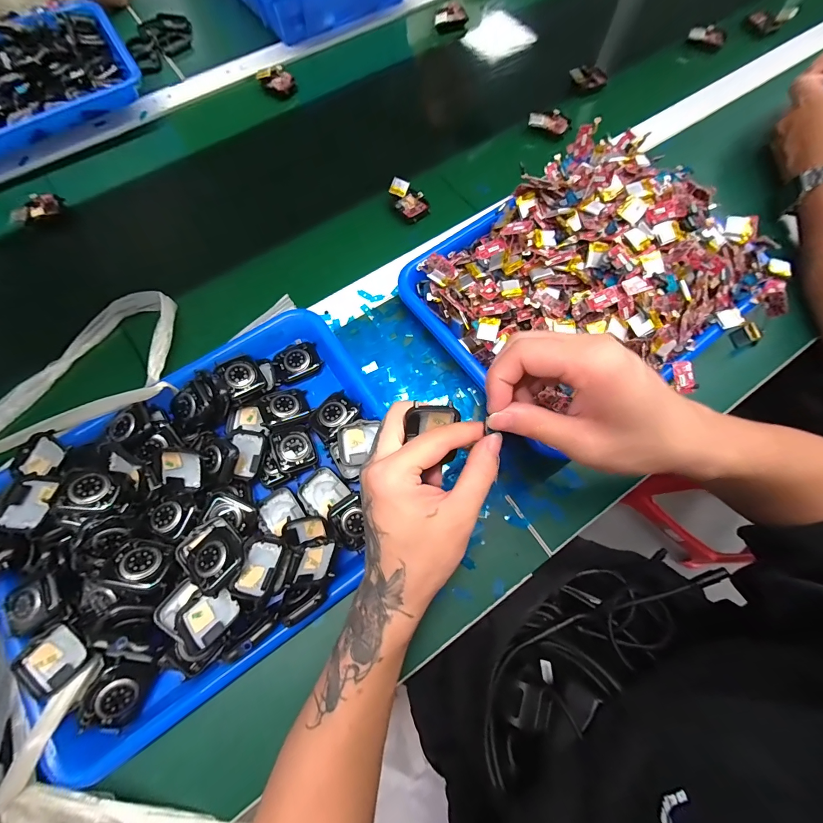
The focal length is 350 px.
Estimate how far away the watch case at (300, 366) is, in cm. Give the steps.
Edges: (274, 372), (317, 353)
True size ≈ 4.7 cm
Apparent size = √((317 - 274)² + (372 - 353)²) = 47 px
Distance from the camera = focal length × true size / apparent size = 350 × 4.7 / 47 = 35.0 cm
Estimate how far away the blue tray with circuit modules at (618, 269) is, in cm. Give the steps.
Edges: (472, 381), (713, 190)
True size ≈ 29.4 cm
Apparent size = √((713 - 472)² + (381 - 190)²) = 308 px
Distance from the camera = focal length × true size / apparent size = 350 × 29.4 / 308 = 33.4 cm
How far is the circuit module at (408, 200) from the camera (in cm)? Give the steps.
Edges: (393, 178), (427, 214)
True size ≈ 6.1 cm
Apparent size = √((427 - 393)² + (214 - 178)²) = 50 px
Distance from the camera = focal length × true size / apparent size = 350 × 6.1 / 50 = 42.7 cm
